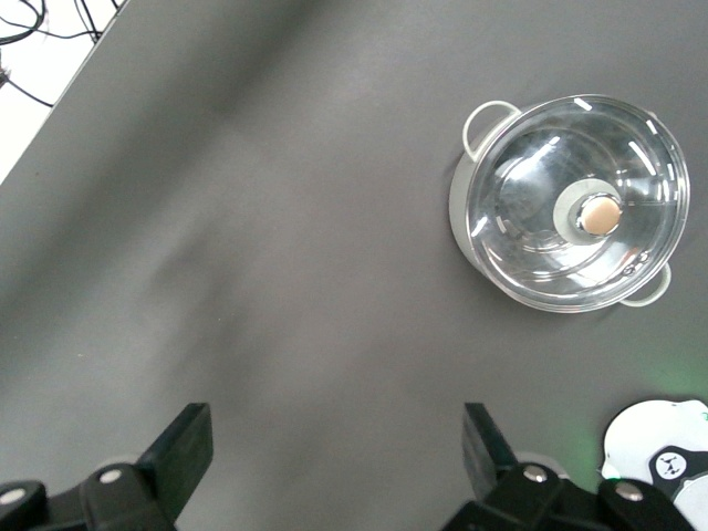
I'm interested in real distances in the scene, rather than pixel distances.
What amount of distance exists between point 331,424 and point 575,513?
0.63m

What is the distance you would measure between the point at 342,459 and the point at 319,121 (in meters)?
0.53

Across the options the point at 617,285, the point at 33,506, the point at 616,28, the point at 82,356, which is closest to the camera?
the point at 33,506

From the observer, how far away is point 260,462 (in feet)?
2.34

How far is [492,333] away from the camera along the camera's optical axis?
641 mm

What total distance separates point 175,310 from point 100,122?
0.957 ft

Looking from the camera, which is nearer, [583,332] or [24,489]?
[24,489]

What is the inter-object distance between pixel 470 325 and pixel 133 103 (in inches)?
22.86

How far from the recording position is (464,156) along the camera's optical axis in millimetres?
553

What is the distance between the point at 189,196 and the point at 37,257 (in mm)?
267

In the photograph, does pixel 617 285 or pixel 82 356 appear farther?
pixel 82 356

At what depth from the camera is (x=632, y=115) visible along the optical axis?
17.68 inches

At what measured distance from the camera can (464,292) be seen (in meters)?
0.63

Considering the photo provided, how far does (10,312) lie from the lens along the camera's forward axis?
2.215ft

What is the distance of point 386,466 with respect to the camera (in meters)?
0.70

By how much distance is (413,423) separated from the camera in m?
0.68

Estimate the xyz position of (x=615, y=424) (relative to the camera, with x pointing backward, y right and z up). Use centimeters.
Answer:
(-65.1, 39.7, -24.2)

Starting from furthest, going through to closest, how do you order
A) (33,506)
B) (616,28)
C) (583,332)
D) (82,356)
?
(82,356) > (583,332) > (616,28) > (33,506)

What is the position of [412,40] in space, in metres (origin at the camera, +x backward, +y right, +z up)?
(-0.559, 0.072, 0.298)

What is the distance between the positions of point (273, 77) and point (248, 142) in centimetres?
9.3

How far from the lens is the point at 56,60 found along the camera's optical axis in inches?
23.14

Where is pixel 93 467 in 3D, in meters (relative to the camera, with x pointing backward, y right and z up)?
(-0.733, -0.456, -0.346)

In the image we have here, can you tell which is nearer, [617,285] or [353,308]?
[617,285]
